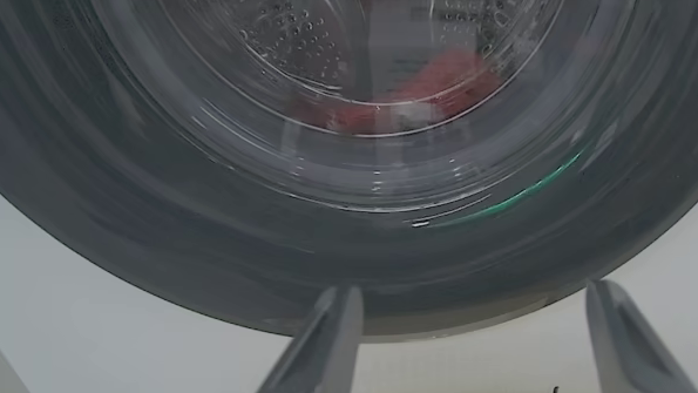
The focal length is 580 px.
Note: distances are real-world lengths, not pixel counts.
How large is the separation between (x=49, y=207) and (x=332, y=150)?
16.4cm

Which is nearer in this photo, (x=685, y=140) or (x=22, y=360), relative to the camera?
(x=685, y=140)

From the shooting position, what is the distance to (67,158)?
1.084ft

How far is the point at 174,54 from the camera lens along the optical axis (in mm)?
358

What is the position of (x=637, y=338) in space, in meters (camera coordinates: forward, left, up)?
(0.077, -0.042, -0.021)

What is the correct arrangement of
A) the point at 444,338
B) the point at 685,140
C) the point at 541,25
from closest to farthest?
the point at 685,140 → the point at 541,25 → the point at 444,338

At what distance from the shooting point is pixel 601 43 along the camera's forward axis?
0.32 m

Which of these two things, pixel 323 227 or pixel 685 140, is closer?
pixel 685 140

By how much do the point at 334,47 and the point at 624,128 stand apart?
197 millimetres

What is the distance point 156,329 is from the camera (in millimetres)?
423

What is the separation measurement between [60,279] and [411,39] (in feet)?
0.90

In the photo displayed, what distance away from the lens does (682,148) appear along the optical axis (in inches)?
11.90

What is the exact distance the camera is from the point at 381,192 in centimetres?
38.5

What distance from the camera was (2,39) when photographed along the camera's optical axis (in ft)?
1.02

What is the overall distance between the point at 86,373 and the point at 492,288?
0.30 meters

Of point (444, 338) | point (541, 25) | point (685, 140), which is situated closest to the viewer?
point (685, 140)

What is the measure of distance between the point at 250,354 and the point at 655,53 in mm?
342

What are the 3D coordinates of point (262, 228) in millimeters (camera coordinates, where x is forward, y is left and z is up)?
(355, 49, -20)

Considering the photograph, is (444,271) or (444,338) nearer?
(444,271)

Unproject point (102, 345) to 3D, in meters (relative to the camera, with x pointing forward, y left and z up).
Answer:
(0.430, 0.169, -0.106)

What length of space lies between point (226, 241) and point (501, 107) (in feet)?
0.64

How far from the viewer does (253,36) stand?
1.267 feet

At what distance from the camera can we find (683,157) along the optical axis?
30.4cm
